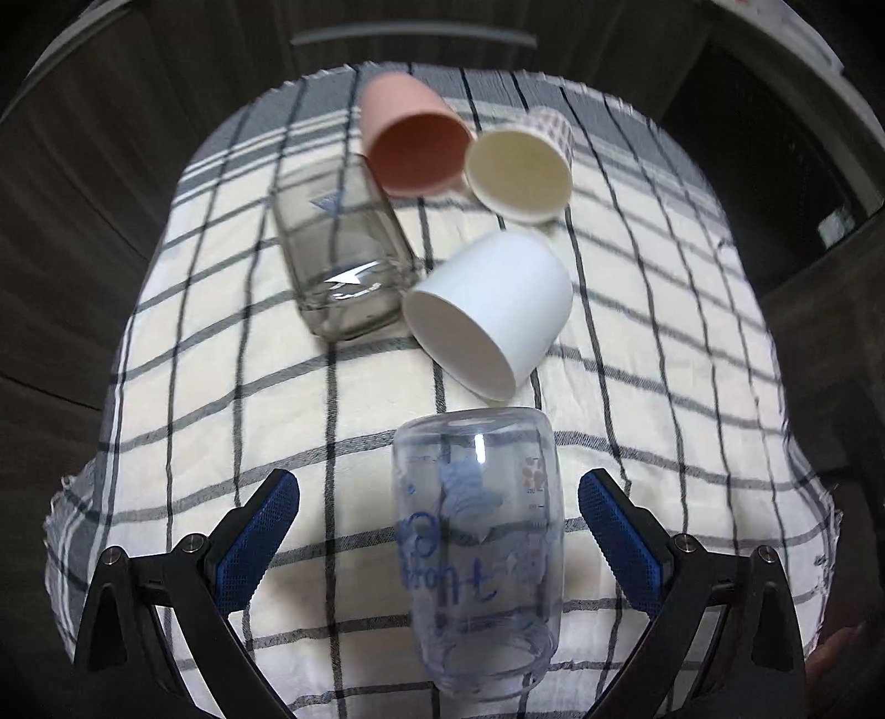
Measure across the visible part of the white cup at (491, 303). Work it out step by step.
Physical size ≈ 5.9 cm
Edge pixels: (453, 257), (540, 360)
Size in pixels = √((540 - 453)² + (360 - 257)²) = 135 px
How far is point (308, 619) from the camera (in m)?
0.142
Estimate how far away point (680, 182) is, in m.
0.262
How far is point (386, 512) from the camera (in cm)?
16.5
